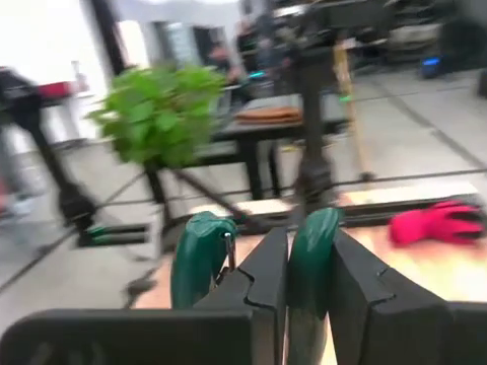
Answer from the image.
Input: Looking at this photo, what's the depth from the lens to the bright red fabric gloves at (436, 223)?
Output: The bright red fabric gloves at (436, 223) sits about 65.9 centimeters away.
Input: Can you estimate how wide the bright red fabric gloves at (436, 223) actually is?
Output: It's about 7.5 centimeters across.
